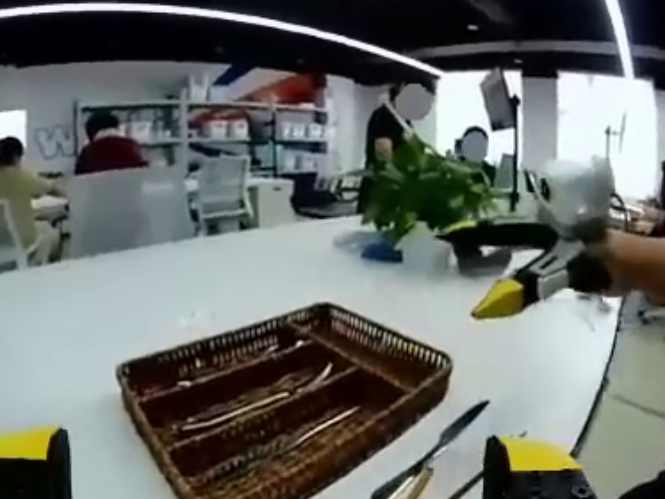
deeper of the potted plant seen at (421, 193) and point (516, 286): potted plant seen at (421, 193)
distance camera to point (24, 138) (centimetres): 188
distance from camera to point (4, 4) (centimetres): 172
